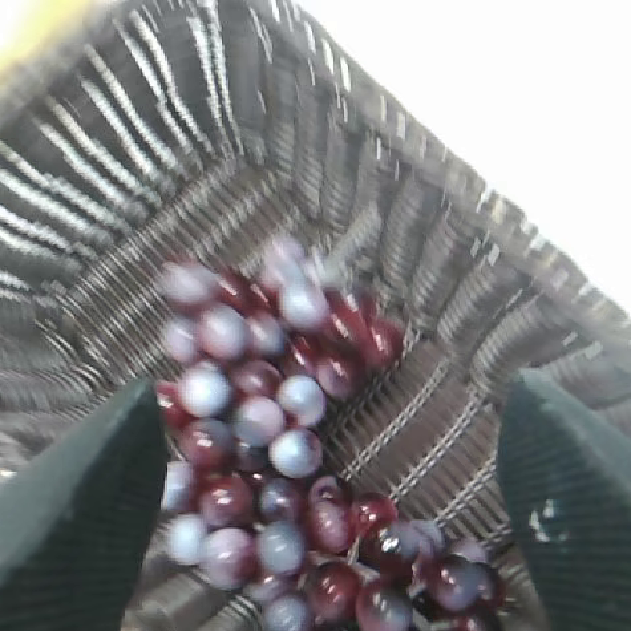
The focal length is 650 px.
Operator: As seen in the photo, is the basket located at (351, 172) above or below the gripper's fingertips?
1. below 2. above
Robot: 2.
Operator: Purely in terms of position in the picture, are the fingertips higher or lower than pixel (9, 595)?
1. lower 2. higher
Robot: 2.
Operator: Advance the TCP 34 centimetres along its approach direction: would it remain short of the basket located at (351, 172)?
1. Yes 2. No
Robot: 2.
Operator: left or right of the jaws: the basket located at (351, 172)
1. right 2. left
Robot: 1.
